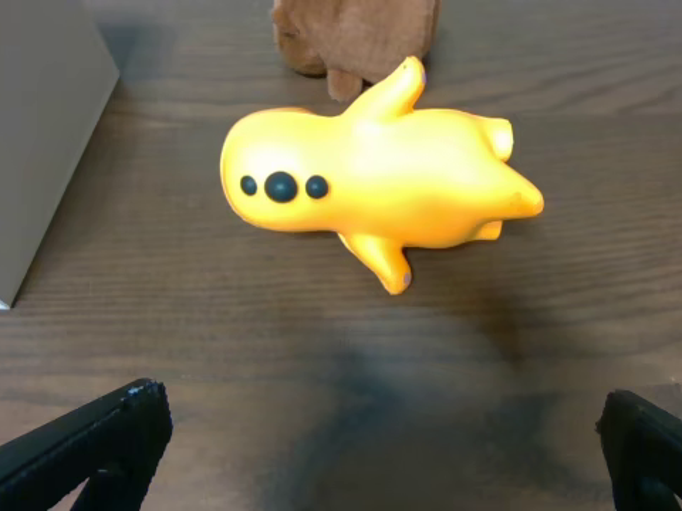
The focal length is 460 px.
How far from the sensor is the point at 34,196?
0.806ft

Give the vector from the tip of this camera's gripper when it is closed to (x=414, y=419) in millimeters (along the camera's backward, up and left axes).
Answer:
(-98, -35, -23)

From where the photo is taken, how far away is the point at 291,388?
20.4cm

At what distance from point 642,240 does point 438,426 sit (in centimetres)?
15.3

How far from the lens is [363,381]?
203mm

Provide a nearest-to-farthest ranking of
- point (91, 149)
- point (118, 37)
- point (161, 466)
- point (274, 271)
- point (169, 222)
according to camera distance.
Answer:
point (161, 466) → point (274, 271) → point (169, 222) → point (91, 149) → point (118, 37)

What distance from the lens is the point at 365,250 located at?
214mm

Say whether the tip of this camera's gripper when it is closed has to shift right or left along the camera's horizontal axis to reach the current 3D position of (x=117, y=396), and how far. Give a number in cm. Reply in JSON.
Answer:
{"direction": "left", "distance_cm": 4.9}

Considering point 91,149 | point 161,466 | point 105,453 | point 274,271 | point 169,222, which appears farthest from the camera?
point 91,149

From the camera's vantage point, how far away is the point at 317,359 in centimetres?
21.0

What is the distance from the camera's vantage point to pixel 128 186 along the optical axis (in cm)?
27.3

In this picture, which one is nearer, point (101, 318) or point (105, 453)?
point (105, 453)

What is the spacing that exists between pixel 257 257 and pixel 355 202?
0.233ft

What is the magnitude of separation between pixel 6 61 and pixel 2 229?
3.03 inches

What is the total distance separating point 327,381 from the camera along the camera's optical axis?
0.670ft

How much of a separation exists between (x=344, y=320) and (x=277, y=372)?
39 mm

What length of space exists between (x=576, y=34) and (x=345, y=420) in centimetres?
33.6

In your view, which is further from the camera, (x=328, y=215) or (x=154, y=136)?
(x=154, y=136)

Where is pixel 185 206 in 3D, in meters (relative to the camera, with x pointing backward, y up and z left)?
(-0.263, 0.027, 0.085)

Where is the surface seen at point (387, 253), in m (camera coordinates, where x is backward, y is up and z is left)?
(-0.213, 0.001, -0.022)

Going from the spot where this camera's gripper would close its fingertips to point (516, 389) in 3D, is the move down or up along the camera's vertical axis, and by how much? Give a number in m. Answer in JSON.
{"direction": "down", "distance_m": 0.025}

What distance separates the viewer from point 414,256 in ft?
0.78

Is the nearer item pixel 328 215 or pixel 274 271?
pixel 328 215

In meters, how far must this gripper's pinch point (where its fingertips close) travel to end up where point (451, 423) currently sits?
0.11

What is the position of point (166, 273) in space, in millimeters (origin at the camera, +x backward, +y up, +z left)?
(-239, -9, 87)

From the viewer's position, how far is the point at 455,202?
0.616 feet
